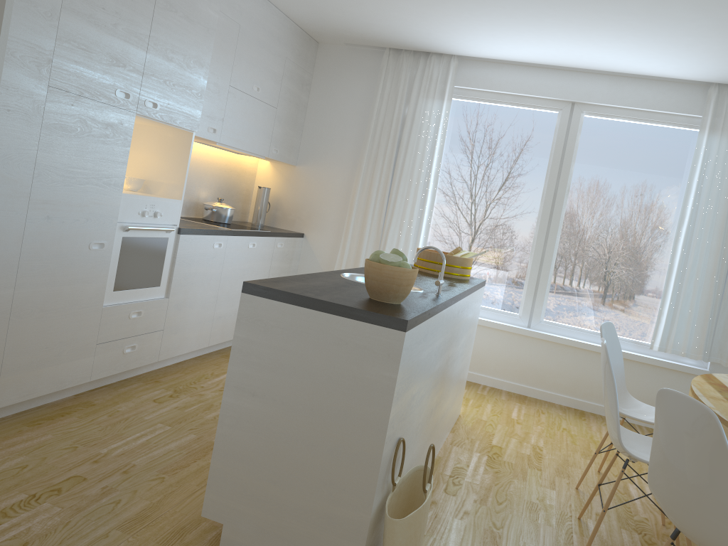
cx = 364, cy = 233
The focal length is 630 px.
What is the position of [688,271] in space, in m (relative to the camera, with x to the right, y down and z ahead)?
(2.47, 0.29, 4.79)

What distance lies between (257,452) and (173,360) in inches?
91.0

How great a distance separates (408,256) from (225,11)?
245cm

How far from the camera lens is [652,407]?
11.7ft

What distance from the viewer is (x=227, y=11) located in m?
4.29

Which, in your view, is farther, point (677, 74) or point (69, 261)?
point (677, 74)

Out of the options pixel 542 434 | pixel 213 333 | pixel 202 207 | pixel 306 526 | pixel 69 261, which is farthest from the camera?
pixel 202 207

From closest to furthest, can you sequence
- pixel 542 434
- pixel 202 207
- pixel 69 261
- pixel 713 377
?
pixel 69 261, pixel 713 377, pixel 542 434, pixel 202 207

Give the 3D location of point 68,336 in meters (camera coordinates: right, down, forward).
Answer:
(-1.48, 0.52, 3.15)

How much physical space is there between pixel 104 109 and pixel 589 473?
332cm

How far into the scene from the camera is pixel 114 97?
10.3 ft

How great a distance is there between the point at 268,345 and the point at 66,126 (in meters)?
1.53

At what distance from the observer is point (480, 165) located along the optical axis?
545 centimetres

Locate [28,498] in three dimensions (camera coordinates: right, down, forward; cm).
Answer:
(-124, 98, 232)

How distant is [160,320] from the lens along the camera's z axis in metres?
3.88

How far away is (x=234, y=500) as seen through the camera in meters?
2.19

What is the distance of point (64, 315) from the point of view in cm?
309

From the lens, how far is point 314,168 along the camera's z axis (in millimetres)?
5803

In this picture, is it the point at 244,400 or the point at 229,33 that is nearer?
the point at 244,400

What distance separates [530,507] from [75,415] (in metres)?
2.29

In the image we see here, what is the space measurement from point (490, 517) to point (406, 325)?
1377mm

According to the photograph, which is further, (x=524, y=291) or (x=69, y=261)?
(x=524, y=291)

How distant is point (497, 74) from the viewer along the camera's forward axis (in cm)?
533
